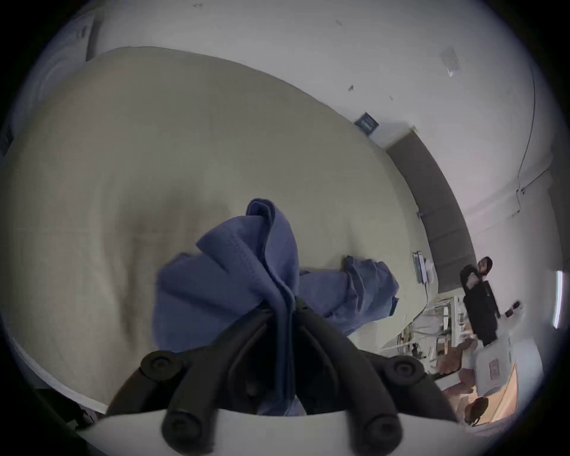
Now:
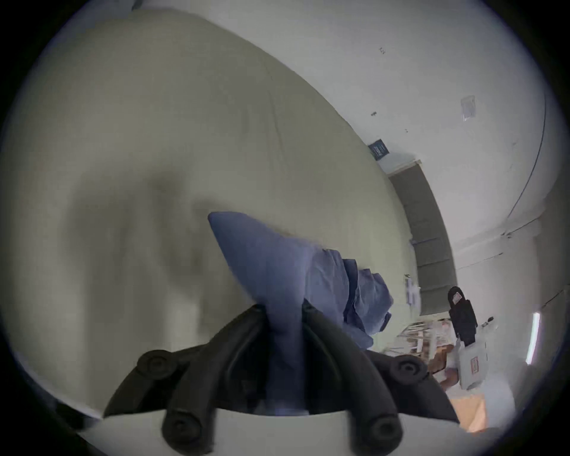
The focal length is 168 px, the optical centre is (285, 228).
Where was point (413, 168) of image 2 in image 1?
[409, 136]
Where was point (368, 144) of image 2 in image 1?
[354, 121]
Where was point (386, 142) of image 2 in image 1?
[372, 114]
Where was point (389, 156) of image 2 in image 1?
[380, 129]
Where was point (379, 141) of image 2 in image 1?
[365, 114]
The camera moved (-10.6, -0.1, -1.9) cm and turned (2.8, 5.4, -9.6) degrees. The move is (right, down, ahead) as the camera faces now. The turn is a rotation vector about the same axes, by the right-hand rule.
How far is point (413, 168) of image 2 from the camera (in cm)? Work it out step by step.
Same point in image 1: (409, 136)
Lens distortion: too large to triangulate
Depth: about 104.2 cm
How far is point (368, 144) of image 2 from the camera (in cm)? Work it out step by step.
Same point in image 1: (354, 121)
Lens distortion: too large to triangulate
Depth: about 103.8 cm
